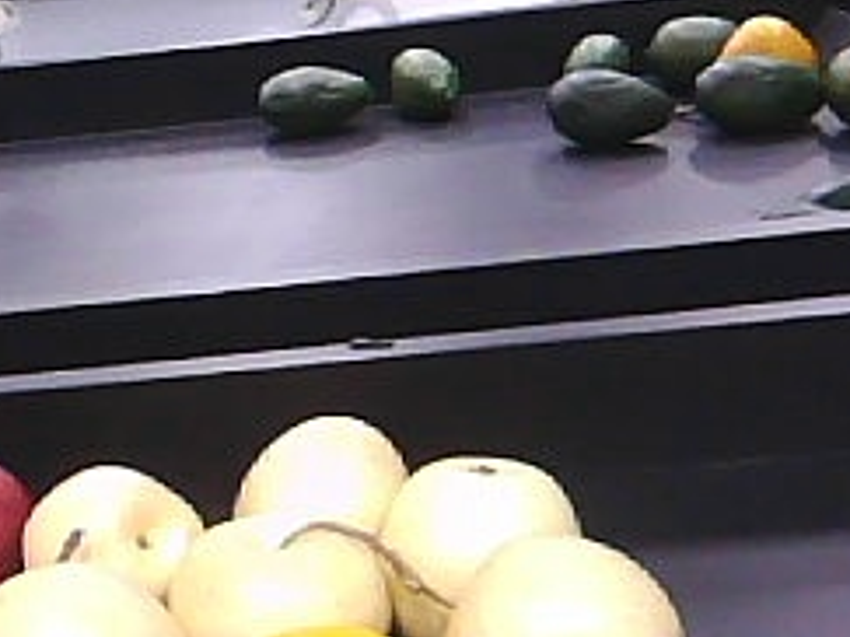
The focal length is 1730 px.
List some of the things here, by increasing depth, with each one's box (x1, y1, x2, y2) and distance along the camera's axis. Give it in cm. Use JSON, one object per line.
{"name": "pale yellow round fruit", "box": [234, 413, 409, 532], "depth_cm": 70.6}
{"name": "yellow lemon", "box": [721, 14, 822, 66], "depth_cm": 134.9}

